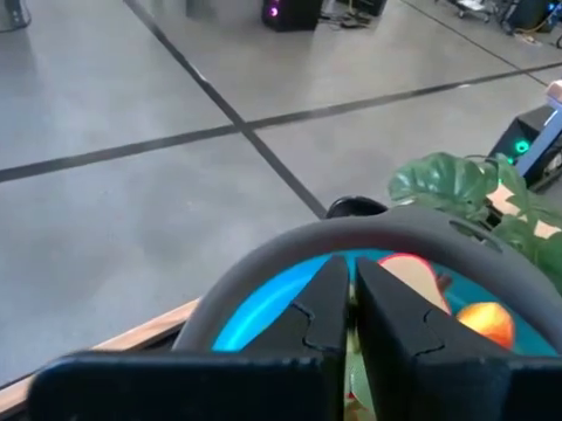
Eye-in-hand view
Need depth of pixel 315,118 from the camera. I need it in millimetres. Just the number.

2404

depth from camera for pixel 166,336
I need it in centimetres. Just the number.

35.5

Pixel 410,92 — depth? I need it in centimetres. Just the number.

300.3

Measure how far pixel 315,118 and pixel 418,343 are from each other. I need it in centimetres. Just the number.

243.0

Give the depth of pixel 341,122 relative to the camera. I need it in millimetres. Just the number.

2448

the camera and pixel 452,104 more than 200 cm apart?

yes

